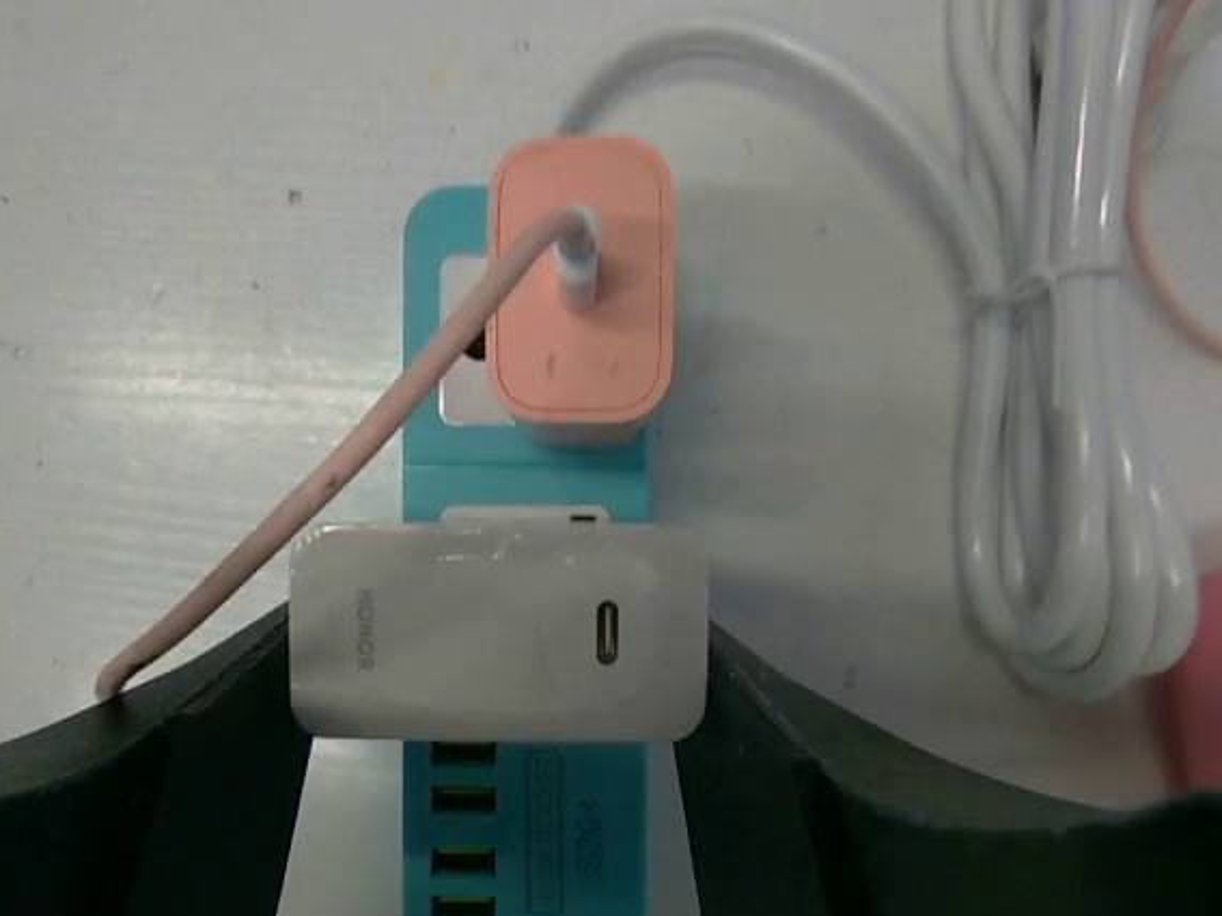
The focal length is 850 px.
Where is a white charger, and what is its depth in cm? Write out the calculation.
Position in the image: (516, 630)
Endpoints: (289, 631), (705, 631)
Size in the image = 705 - 289 = 416 px
Physical size: about 5.4 cm
Depth = focal length * physical size / size in the image = 850 * 5.4 / 416 = 11.0 cm
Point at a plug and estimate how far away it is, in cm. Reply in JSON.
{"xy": [578, 343], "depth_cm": 12.4}
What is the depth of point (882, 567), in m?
0.195
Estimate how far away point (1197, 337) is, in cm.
19.3
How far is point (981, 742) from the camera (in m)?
0.194
